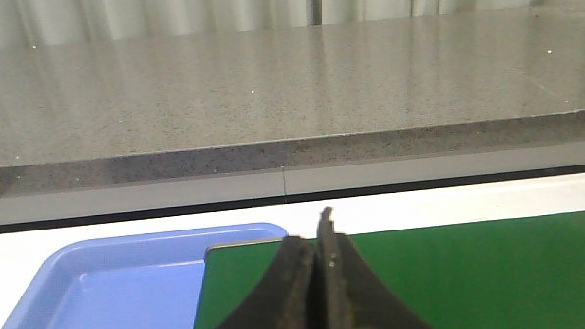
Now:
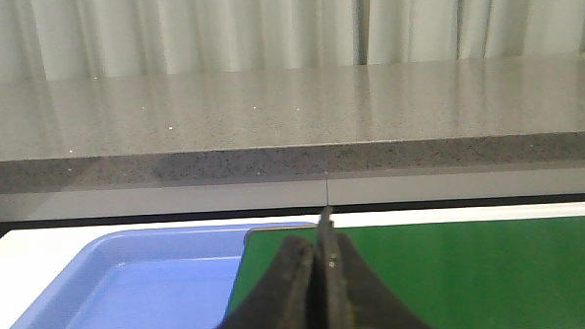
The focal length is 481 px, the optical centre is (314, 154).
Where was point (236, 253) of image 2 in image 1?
[197, 258]
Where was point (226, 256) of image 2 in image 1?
[188, 261]
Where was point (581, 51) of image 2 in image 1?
[531, 5]
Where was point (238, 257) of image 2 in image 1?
[200, 265]
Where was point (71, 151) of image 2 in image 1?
[17, 157]
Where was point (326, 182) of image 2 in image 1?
[284, 174]
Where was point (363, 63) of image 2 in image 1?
[317, 22]
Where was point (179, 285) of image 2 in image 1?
[143, 296]
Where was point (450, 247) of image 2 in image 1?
[399, 261]
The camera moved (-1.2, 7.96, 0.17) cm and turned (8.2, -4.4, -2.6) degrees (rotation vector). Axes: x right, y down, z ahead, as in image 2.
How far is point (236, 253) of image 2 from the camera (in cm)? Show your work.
Match in image 1: (197, 258)
Lens distortion: small
Corrected for the turn = (197, 258) rotated by (-8.2, 4.4, 2.6) degrees = (225, 326)
Disparity in y = 326 - 253 = 73 px
Pixels from centre = 326 - 154 = 172 px
Depth = (focal length · move down - pixels from centre · move ahead) / disparity = (481 · 7.96 - 172 · 0.17) / 73 = (3828.76 - 29.24) / 73 = 3799.52 / 73 = 52.0 cm
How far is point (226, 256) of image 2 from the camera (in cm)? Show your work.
Match in image 1: (188, 261)
Lens distortion: small
Corrected for the turn = (188, 261) rotated by (-8.2, 4.4, 2.6) degrees = (216, 328)
Disparity in y = 328 - 256 = 72 px
Pixels from centre = 328 - 154 = 174 px
Depth = (focal length · move down - pixels from centre · move ahead) / disparity = (481 · 7.96 - 174 · 0.17) / 72 = (3828.76 - 29.58) / 72 = 3799.18 / 72 = 52.8 cm
